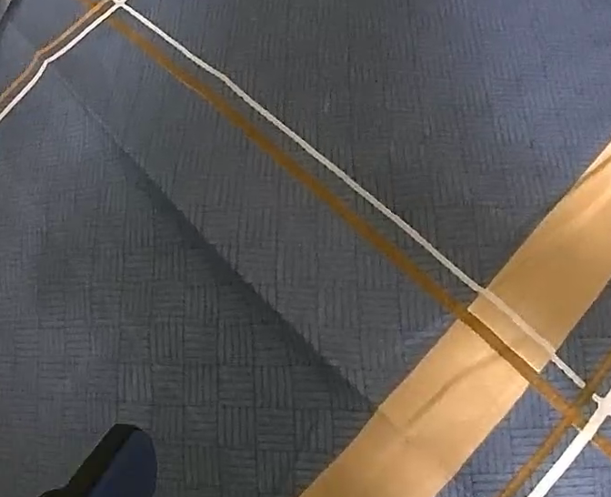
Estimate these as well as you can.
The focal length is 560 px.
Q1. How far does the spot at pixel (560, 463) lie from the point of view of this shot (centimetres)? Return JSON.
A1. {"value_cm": 12.2}

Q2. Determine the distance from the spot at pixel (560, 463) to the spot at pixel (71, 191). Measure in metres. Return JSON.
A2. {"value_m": 0.173}

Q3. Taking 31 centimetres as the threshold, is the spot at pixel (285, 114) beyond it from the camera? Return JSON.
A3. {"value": false}

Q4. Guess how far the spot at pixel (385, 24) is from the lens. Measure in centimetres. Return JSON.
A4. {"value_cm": 18.3}

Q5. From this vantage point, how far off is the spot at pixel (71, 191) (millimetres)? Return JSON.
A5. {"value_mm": 182}

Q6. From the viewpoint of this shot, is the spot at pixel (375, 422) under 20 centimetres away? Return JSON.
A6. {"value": true}

